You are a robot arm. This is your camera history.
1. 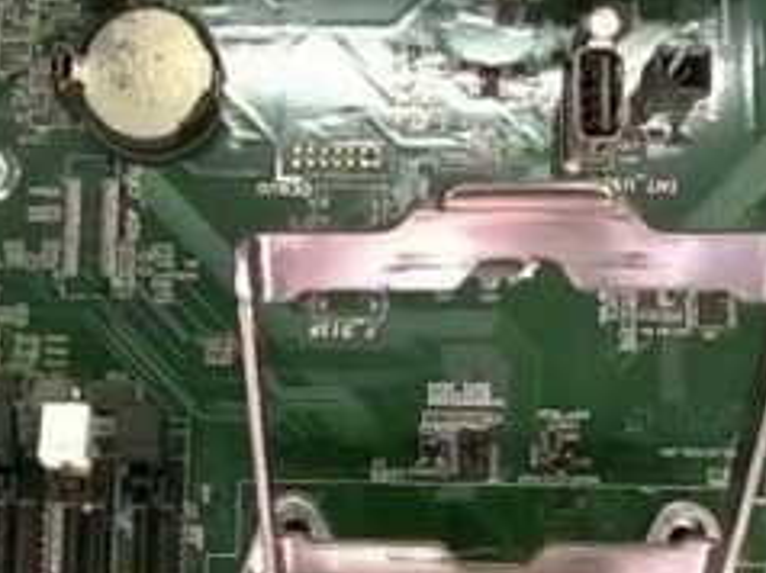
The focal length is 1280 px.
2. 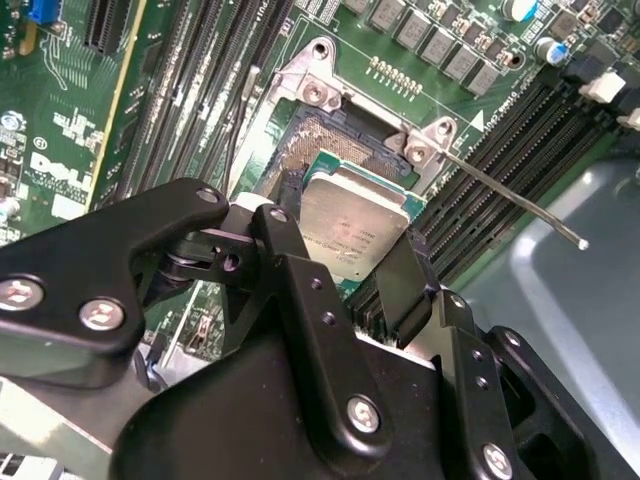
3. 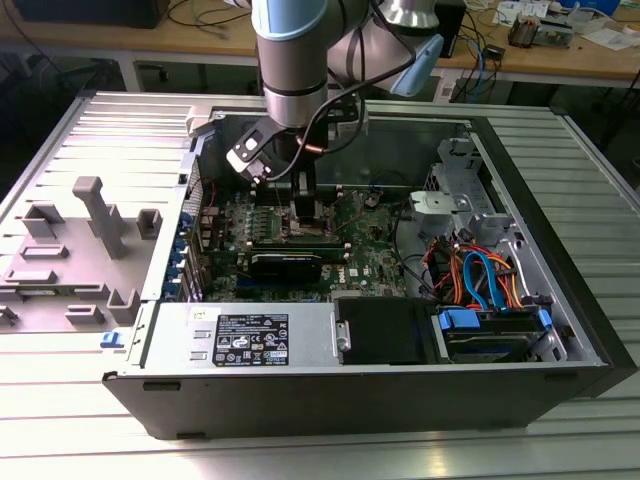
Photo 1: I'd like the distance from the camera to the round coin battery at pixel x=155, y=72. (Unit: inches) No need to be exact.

7 inches

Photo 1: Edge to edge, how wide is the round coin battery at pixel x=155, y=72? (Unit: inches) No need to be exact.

1 inch

